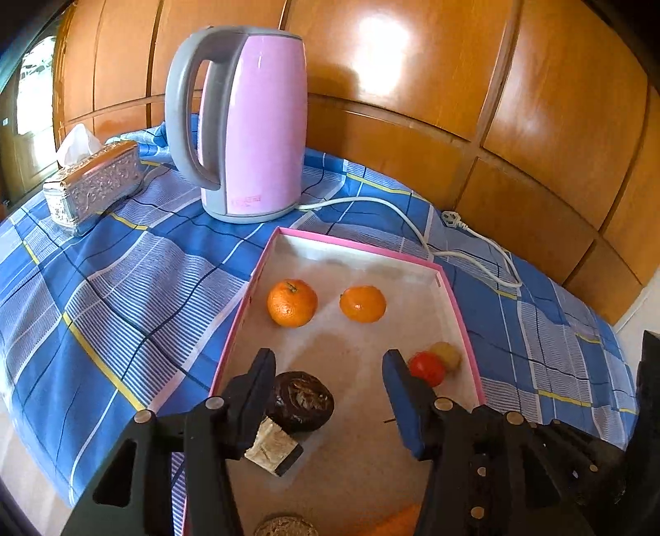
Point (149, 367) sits 14.5 cm from the camera.
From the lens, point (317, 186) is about 40.7 cm away.
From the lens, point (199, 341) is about 17.7 cm away.
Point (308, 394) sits 14.4 cm from the camera.
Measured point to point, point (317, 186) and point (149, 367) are 36.5 cm apart.
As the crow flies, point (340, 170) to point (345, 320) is 31.0 cm.
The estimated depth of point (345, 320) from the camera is 22.0 cm.
